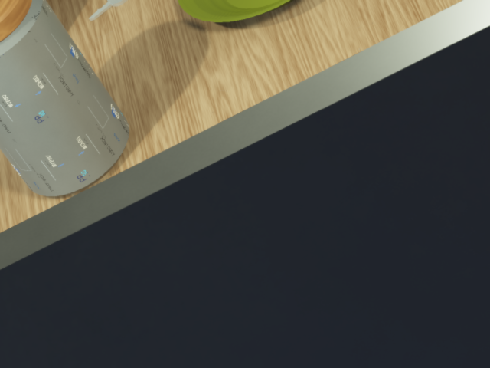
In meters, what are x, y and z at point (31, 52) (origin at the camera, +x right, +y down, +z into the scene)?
(-0.141, -0.087, 1.226)

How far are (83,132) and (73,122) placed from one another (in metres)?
0.012

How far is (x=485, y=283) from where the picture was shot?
710 millimetres

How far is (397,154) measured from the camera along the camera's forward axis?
66.4 cm

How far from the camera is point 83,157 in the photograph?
127.9cm

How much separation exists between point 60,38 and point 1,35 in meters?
0.051

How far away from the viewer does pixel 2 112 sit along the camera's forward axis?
1.246 metres

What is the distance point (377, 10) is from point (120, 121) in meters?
0.197

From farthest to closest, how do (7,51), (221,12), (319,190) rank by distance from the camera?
1. (221,12)
2. (7,51)
3. (319,190)

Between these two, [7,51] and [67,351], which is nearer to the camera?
[67,351]

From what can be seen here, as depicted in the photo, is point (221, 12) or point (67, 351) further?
point (221, 12)

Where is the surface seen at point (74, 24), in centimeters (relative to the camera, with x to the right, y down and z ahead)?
(-13.4, -12.5, 145.7)

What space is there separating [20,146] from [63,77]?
59 mm

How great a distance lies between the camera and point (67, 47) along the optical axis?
4.120 feet

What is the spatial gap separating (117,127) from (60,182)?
5.5 cm

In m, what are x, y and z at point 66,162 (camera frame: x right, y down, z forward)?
(-0.123, -0.015, 1.277)

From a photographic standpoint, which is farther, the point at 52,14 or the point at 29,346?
the point at 52,14

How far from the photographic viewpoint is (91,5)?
1.465 m

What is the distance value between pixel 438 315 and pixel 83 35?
770 millimetres

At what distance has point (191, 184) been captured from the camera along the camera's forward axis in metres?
0.656

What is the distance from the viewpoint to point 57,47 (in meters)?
1.244

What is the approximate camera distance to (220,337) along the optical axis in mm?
703

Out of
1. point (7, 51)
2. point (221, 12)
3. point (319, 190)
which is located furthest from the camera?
point (221, 12)
